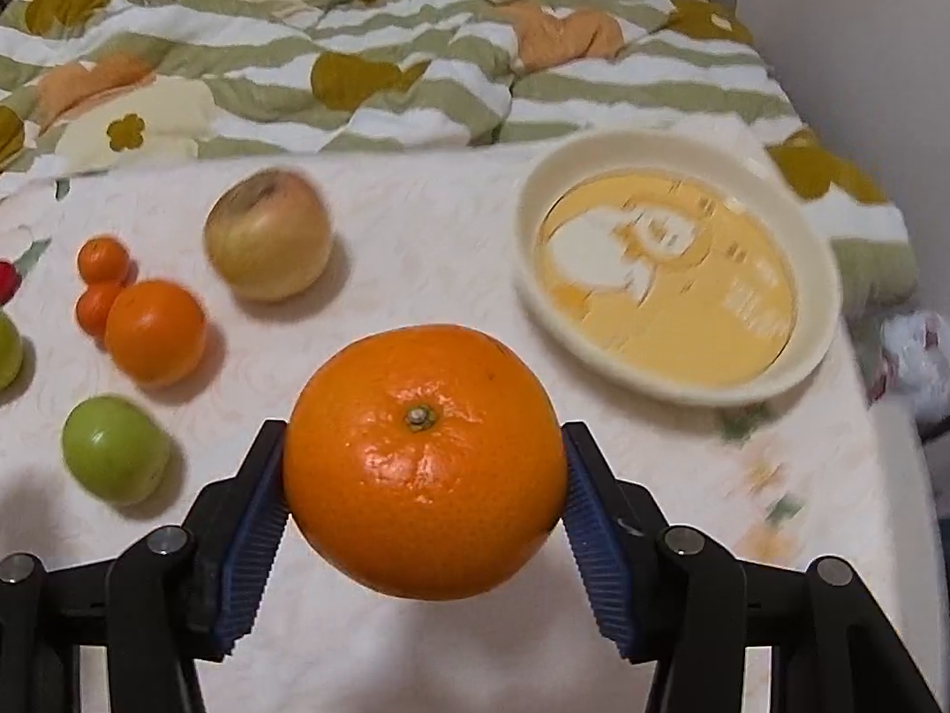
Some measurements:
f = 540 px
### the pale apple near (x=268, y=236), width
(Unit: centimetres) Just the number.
7

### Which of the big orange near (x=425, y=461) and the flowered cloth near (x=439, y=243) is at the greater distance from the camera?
flowered cloth

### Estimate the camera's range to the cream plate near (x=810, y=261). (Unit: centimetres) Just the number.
26

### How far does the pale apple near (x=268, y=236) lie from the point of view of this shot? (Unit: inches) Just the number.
10

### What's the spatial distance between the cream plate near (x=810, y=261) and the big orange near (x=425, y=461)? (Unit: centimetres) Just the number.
29

